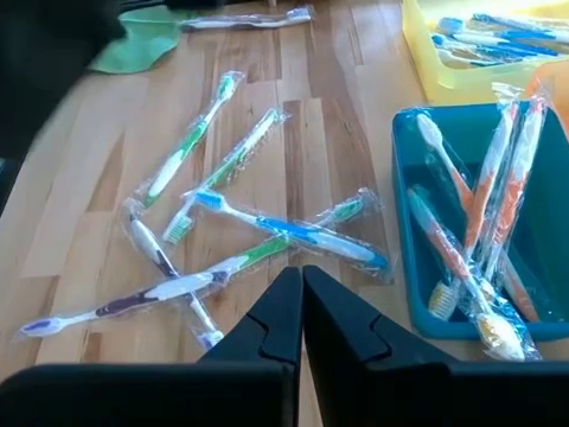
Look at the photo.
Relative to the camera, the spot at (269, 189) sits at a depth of 38.2 centimetres.
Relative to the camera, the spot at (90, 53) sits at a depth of 17.6 centimetres.
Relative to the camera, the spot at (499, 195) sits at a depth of 29.3 centimetres.
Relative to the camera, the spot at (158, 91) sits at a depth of 48.0 centimetres.
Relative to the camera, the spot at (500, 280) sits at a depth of 28.3 centimetres.
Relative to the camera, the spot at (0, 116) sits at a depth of 15.3 centimetres.
